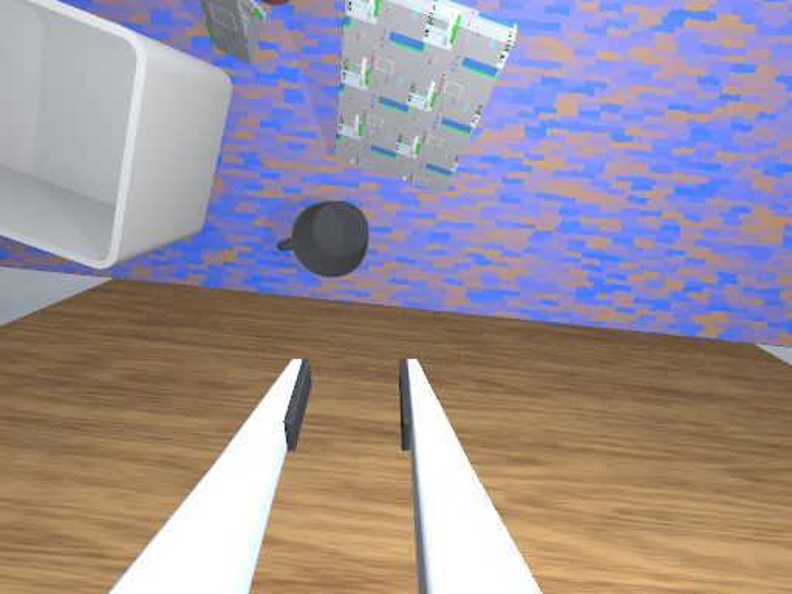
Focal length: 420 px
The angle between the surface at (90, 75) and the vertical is 90 degrees.
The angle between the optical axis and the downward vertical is 19 degrees.
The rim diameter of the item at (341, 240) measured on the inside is 0.097 meters.
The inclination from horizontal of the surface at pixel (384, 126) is 45 degrees.
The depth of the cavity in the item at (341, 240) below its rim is 0.081 meters.
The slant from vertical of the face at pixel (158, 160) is 0 degrees.
